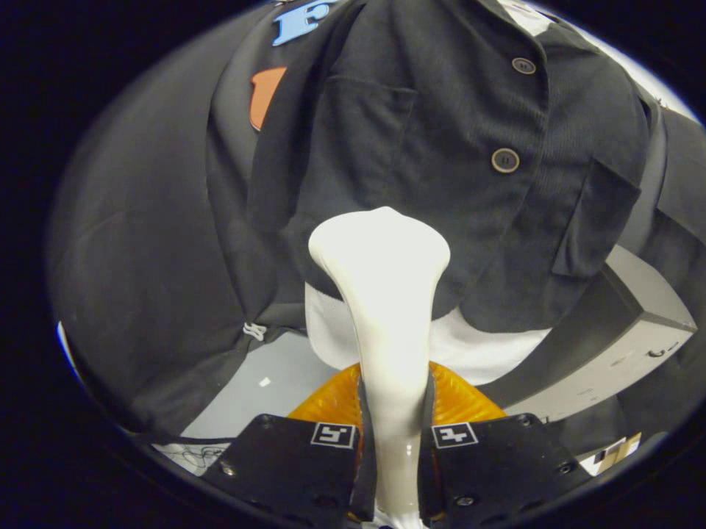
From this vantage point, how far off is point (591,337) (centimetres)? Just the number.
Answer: 17.6
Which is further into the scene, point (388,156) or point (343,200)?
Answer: point (343,200)
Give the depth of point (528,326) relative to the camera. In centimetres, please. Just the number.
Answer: 21.4
